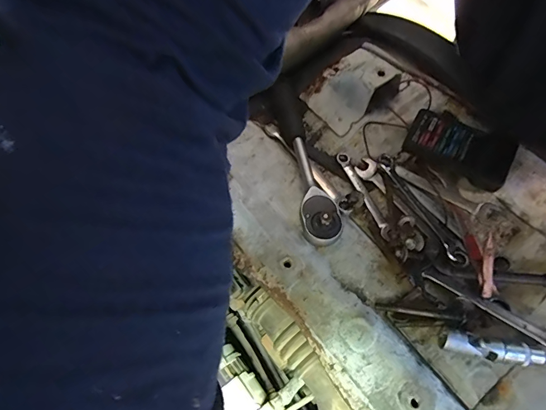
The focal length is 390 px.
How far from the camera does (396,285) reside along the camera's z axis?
0.42 m

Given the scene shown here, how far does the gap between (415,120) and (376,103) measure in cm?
5.4

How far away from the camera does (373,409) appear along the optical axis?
0.35 metres

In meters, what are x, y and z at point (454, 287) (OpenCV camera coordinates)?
(0.191, 0.087, 0.409)

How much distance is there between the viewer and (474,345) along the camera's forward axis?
1.211ft

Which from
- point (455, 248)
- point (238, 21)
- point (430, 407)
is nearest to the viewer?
point (238, 21)

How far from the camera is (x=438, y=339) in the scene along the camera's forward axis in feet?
1.28

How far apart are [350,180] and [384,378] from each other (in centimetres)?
23.0

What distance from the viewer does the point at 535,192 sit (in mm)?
452

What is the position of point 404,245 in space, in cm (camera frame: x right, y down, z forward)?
(14.6, 4.5, 43.2)

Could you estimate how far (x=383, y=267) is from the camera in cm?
42.9

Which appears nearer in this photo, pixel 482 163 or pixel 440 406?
pixel 440 406

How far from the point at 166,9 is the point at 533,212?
1.529 feet

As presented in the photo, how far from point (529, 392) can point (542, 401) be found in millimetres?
12

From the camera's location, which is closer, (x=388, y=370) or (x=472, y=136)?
(x=388, y=370)

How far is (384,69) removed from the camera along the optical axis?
47.1cm

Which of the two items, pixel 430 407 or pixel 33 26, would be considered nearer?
pixel 33 26

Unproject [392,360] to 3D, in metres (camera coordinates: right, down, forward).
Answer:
(0.115, 0.150, 0.374)

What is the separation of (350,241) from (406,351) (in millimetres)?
126

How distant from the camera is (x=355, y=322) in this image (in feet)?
1.27

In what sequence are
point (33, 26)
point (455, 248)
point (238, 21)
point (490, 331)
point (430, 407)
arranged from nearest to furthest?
point (33, 26) < point (238, 21) < point (430, 407) < point (490, 331) < point (455, 248)

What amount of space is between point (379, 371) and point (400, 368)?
2.1cm

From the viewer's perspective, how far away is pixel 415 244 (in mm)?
428
